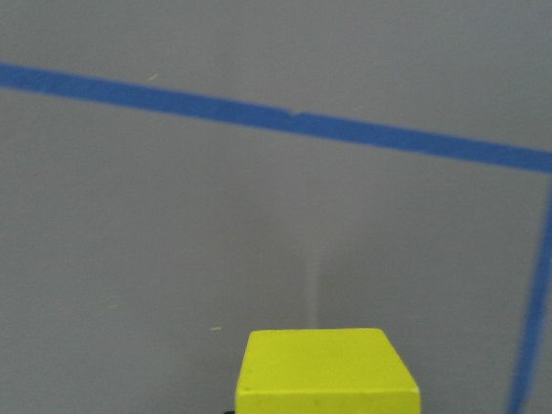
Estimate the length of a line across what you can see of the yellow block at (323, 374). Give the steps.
Actual span ≈ 5.0 cm
Edge pixels: (240, 374), (410, 374)
Span in pixels = 410 − 240 = 170 px
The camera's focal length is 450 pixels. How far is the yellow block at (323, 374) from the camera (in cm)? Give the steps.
Depth = focal length × actual span ÷ span in pixels = 450 × 5.0 ÷ 170 = 13.2 cm
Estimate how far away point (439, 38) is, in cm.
21.2
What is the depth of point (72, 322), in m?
0.199
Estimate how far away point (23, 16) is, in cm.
19.4
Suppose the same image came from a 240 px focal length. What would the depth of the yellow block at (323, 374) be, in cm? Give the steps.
Depth = focal length × actual span ÷ span in pixels = 240 × 5.0 ÷ 170 = 7.1 cm
